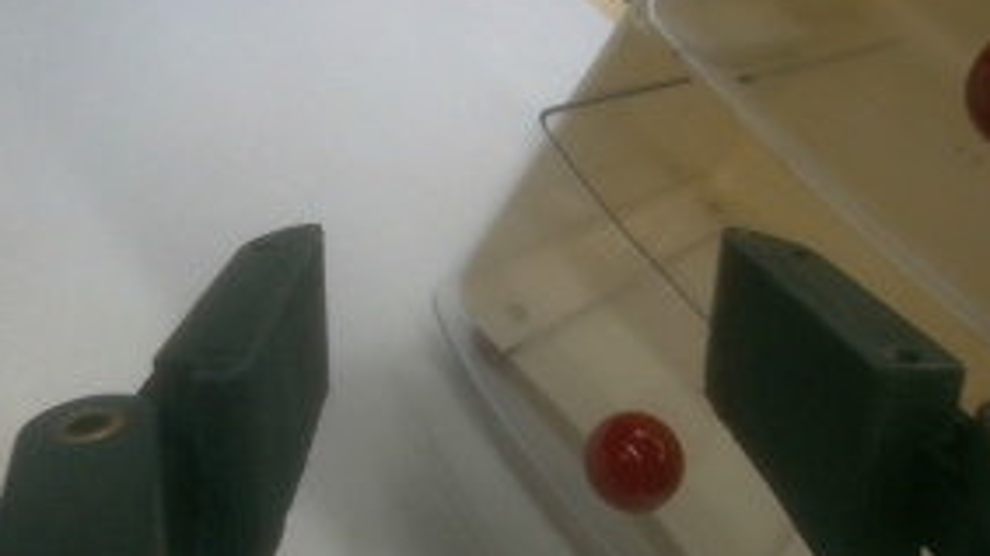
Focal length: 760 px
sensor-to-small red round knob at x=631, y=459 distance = 5.2 inches
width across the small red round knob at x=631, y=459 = 0.7 inches
